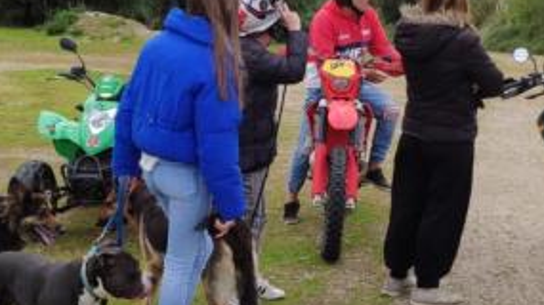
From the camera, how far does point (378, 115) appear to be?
675 centimetres

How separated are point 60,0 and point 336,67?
24.3 meters

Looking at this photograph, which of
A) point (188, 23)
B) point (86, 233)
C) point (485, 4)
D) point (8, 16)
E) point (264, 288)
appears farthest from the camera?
point (485, 4)

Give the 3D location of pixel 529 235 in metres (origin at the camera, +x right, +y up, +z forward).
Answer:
(1.95, -0.63, 6.10)

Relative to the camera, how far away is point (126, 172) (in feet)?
12.2

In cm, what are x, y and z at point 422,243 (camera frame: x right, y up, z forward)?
(87, -52, 463)

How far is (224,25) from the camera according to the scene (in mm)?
3276

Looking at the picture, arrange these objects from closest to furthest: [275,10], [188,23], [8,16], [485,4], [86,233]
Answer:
[188,23], [275,10], [86,233], [8,16], [485,4]

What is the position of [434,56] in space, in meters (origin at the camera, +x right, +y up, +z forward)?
(0.87, 0.52, 4.33)

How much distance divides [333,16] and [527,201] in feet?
8.27

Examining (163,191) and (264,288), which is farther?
(264,288)

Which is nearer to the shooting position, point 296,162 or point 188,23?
point 188,23

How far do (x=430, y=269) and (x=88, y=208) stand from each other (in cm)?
314

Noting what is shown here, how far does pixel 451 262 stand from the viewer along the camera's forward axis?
4.72 m

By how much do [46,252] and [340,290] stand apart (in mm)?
2146

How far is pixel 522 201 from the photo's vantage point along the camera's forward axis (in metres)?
7.03

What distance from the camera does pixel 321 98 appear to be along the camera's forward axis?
19.0 feet

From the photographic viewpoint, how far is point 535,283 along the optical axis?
5130 mm

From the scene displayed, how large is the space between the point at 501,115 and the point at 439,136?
7226mm

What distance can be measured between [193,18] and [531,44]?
1051 inches

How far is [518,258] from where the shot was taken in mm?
5594

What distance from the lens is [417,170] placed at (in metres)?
4.58

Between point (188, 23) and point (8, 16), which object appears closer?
point (188, 23)
